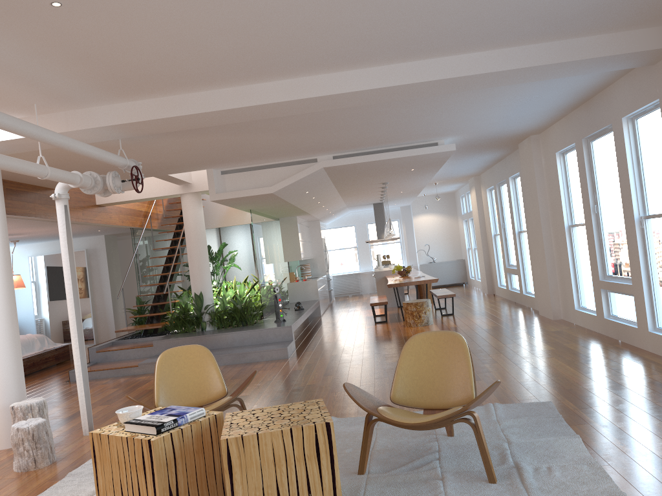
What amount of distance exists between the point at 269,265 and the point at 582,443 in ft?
26.1

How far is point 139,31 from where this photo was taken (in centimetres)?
344

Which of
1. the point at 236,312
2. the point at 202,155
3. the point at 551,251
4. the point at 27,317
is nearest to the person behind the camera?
the point at 202,155

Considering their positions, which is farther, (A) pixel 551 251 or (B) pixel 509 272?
(B) pixel 509 272

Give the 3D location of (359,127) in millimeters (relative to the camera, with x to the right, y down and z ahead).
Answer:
(322, -1348, 6411)

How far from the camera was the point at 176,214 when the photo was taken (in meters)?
13.0

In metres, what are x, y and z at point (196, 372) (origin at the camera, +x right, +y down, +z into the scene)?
(-1.07, 1.00, 4.57)

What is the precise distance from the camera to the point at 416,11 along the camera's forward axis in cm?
364

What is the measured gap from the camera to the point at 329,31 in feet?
12.4

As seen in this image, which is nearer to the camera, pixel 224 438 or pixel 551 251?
pixel 224 438

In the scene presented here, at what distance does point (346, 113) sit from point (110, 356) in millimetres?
5367

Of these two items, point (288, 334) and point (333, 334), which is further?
point (333, 334)

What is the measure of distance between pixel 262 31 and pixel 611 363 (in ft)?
14.1

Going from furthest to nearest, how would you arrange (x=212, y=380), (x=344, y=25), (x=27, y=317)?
(x=27, y=317), (x=212, y=380), (x=344, y=25)

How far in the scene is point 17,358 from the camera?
16.7 ft

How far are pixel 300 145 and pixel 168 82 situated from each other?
9.05ft

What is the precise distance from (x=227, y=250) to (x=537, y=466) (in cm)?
1095

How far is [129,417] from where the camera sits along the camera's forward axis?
318cm

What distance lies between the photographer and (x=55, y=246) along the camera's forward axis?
41.4 ft

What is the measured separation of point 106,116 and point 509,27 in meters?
3.26

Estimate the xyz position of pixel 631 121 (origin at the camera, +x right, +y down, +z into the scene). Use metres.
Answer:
(2.97, -1.25, 5.65)

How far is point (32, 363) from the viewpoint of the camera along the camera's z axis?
9157mm

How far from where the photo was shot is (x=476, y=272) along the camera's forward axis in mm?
15073
